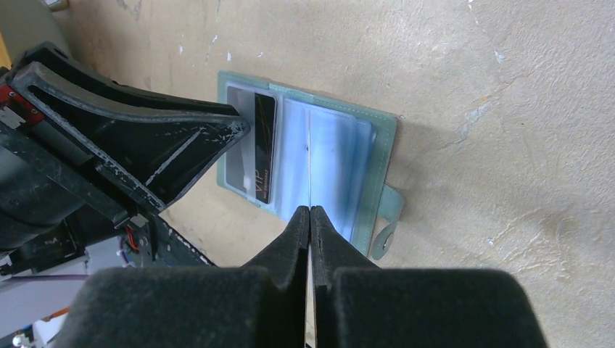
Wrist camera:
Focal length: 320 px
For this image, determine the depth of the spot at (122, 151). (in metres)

0.183 metres

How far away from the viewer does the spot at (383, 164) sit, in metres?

0.185 metres

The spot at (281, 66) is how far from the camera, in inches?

8.6 inches

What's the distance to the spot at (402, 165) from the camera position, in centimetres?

18.1 centimetres

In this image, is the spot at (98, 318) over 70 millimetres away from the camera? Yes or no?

no

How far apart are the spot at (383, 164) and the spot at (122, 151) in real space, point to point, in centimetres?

15.2 centimetres

